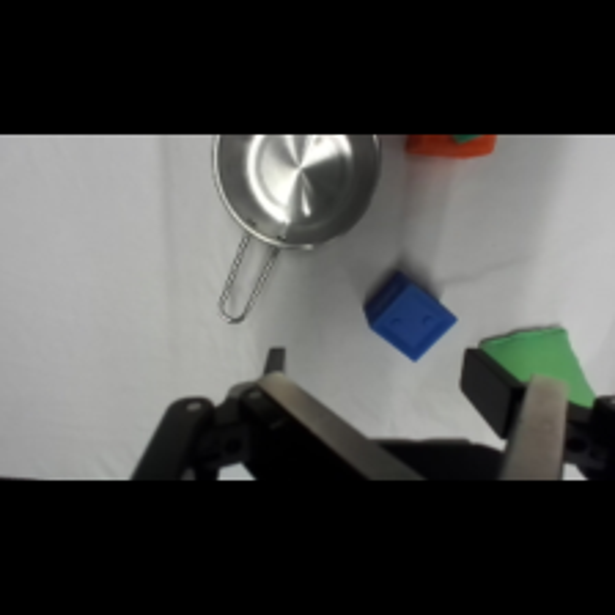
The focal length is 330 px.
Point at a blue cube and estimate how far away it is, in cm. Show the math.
Location: (410, 317)
Edges: (384, 336), (428, 291)
Size in pixels = sqrt((428 - 384)^2 + (336 - 291)^2) = 63 px
True size: about 5.5 cm
Distance from the camera = focal length * true size / size in pixels = 330 * 5.5 / 63 = 28.8 cm
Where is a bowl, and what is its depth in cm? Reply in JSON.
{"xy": [297, 185], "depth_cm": 30.5}
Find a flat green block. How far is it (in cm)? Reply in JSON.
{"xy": [542, 361], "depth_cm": 33.0}
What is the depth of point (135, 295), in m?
0.350
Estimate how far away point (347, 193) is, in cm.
30.3
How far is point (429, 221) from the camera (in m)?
0.315
